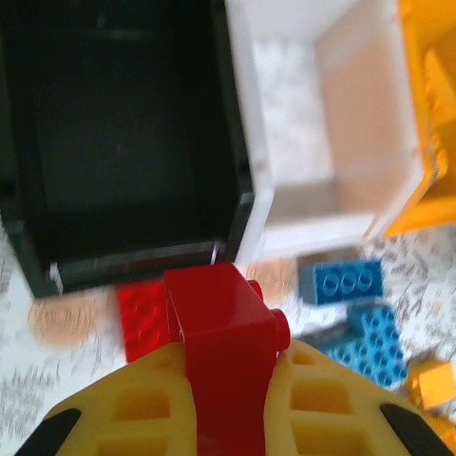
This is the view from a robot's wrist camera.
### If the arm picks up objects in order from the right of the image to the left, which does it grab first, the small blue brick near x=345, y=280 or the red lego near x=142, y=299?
The small blue brick

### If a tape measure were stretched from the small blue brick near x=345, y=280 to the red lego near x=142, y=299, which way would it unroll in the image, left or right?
Left

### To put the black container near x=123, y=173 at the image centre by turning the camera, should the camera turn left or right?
Left

